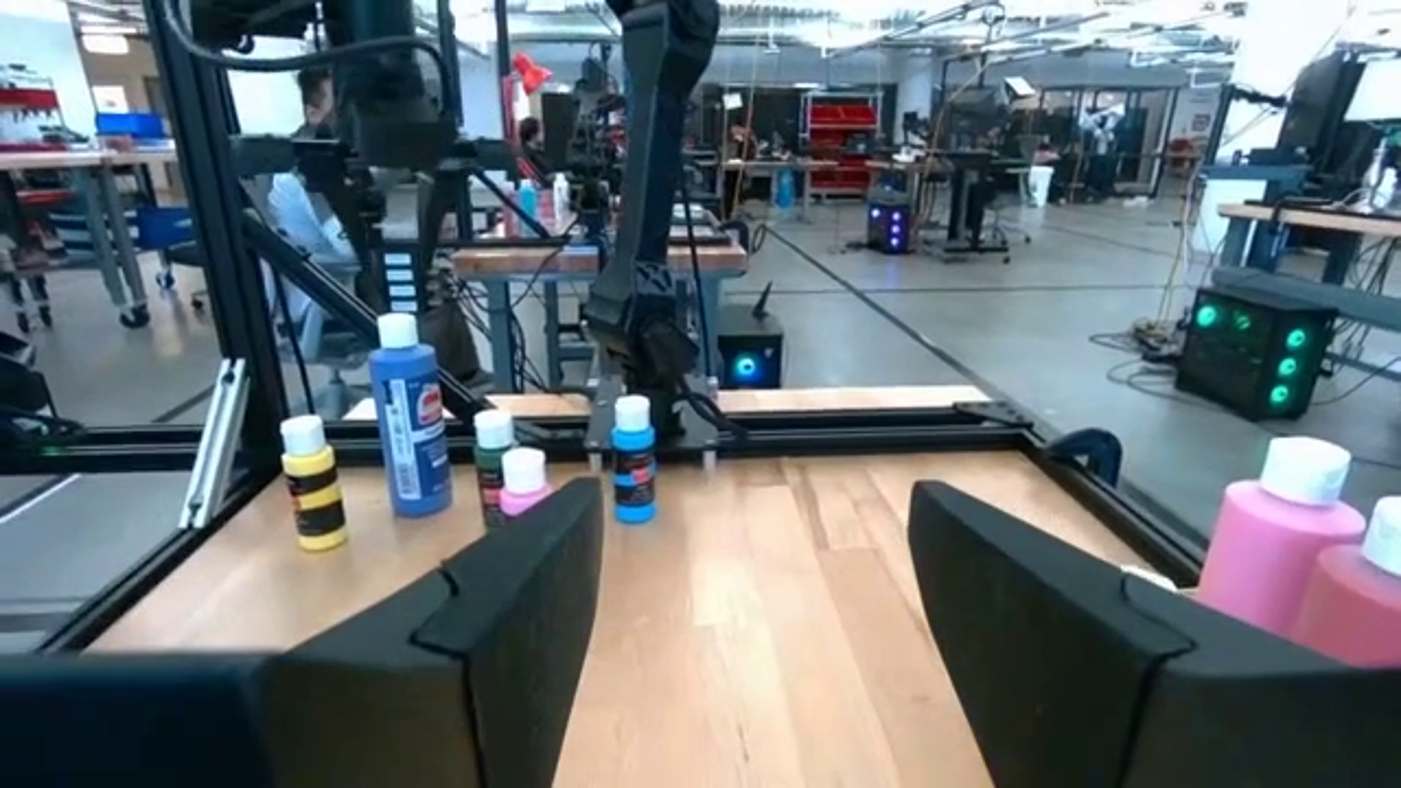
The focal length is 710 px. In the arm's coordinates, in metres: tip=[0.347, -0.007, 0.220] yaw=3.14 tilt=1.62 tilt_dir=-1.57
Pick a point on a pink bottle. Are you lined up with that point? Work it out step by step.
Pink bottle: at (1286, 517)
Spot straight below the gripper: below the image
Gap right in the image ≈ 0.243 m
Gap up in the image ≈ 0.176 m
Image right, in the arm's axes = (cos(yaw), sin(yaw)) = (cos(3.14), sin(3.14)) = (-1.000, 0.002)
Image up, in the arm's axes = (-sin(yaw), cos(yaw)) = (-0.002, -1.000)
Move = gap right × image right + gap up × image up = 0.243 × (-1.000, 0.002) + 0.176 × (-0.002, -1.000) = (-0.243, -0.176) m
Goal = tip + move = (0.347, -0.007) + (-0.243, -0.176) = (0.104, -0.183) m
Length of the move = √((-0.243)² + (-0.176)²) = 0.300 m
Lined up (within 0.02 m)? 0.300 ≥ 0.02, so no
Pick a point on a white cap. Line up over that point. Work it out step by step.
White cap: at (1305, 462)
Spot straight below the gripper: below the image
Gap right in the image ≈ 0.252 m
Gap up in the image ≈ 0.183 m
Image right, in the arm's axes = (cos(yaw), sin(yaw)) = (cos(3.14), sin(3.14)) = (-1.000, 0.002)
Image up, in the arm's axes = (-sin(yaw), cos(yaw)) = (-0.002, -1.000)
Move = gap right × image right + gap up × image up = 0.252 × (-1.000, 0.002) + 0.183 × (-0.002, -1.000) = (-0.252, -0.182) m
Goal = tip + move = (0.347, -0.007) + (-0.252, -0.182) = (0.095, -0.189) m
Length of the move = √((-0.252)² + (-0.182)²) = 0.311 m
Lined up already (within 0.02 m)? 0.311 ≥ 0.02, so no
